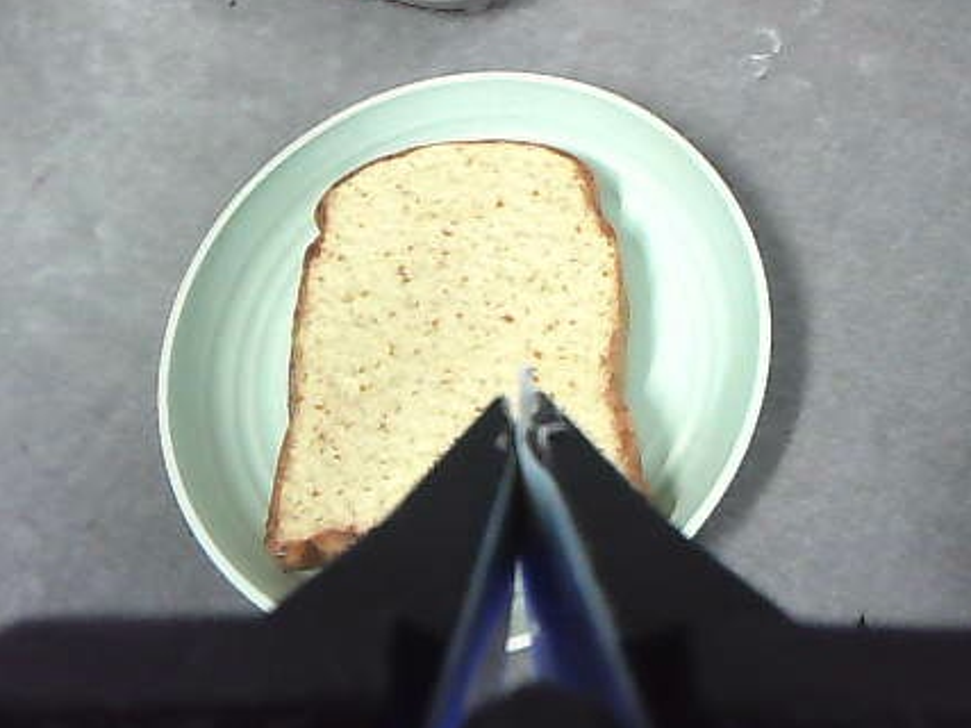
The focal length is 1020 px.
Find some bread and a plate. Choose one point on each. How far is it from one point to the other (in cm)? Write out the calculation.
Bread: pixel (462, 267), depth ≈ 34.4 cm
Plate: pixel (690, 251), depth ≈ 34.7 cm
Difference across the image ≈ 7.7 cm
Depth difference = 34.7 - 34.4 = 0.3 cm
Distance = √(difference across the image² + depth difference²) = √(7.7² + 0.3²) = 7.7 cm
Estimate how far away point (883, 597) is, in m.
0.292
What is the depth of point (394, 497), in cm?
30.8
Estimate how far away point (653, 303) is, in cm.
34.8
